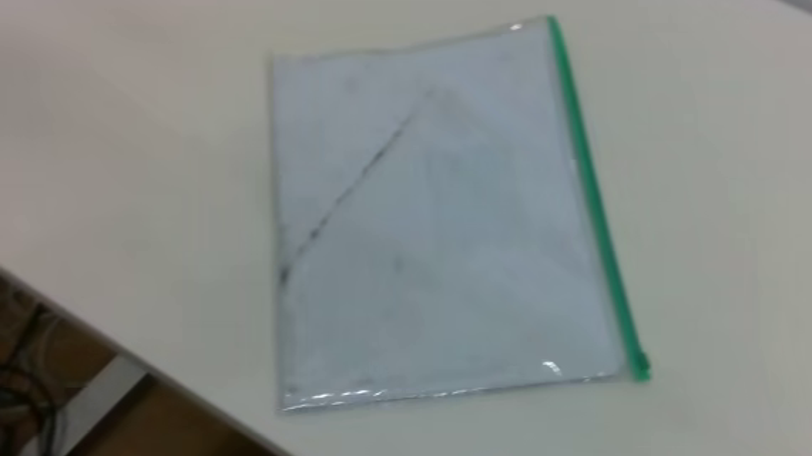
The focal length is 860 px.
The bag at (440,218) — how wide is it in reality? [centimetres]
22.6 centimeters.
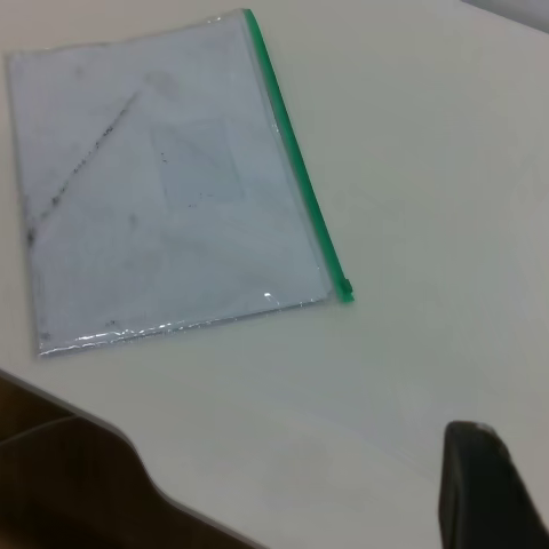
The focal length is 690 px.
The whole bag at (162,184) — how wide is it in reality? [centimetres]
22.7 centimeters.
